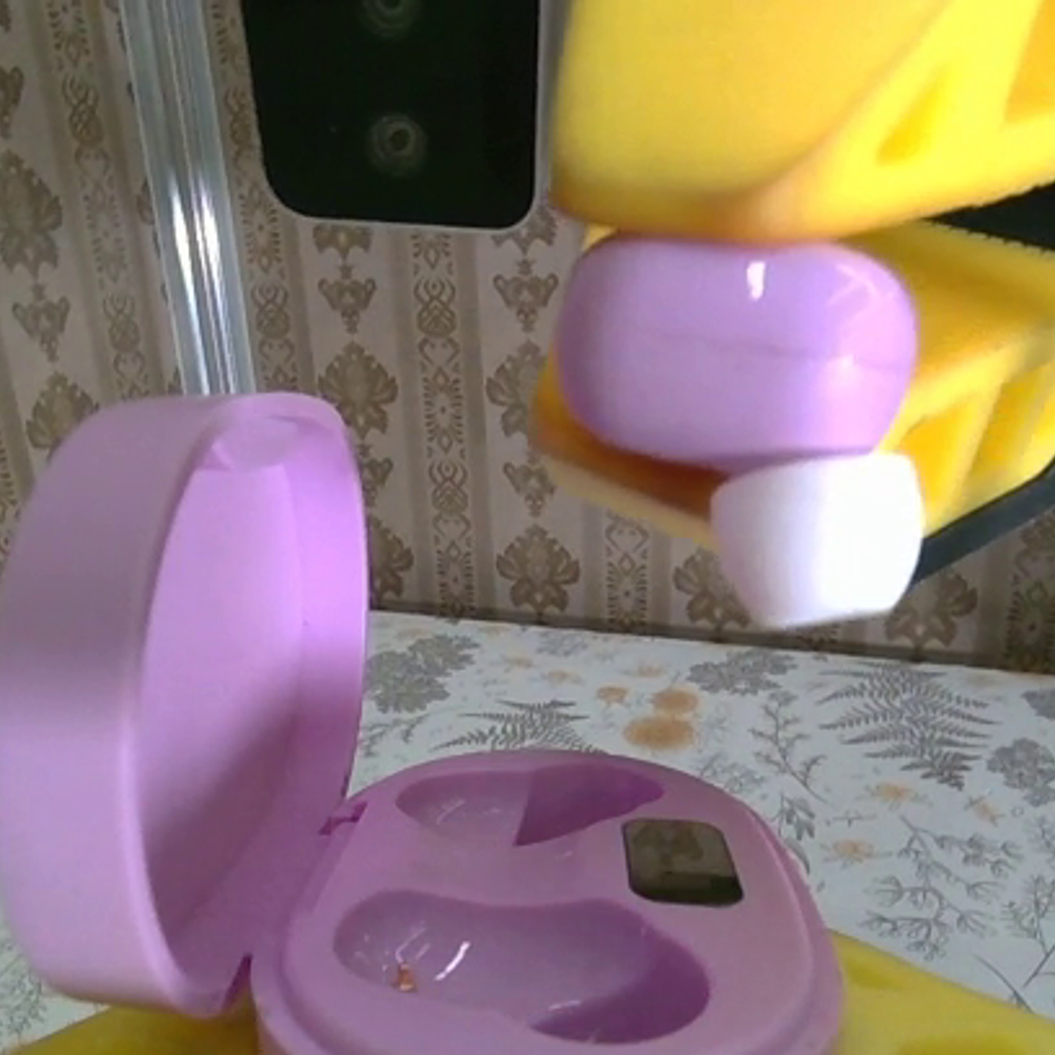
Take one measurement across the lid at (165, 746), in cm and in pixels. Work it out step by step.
True size: about 3.5 cm
Endpoints: (129, 1002), (215, 398)
Size in pixels = sqrt((215 - 129)^2 + (1002 - 398)^2) = 610 px
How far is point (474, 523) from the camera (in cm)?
78.7
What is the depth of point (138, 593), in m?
0.05
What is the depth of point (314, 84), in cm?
13.9
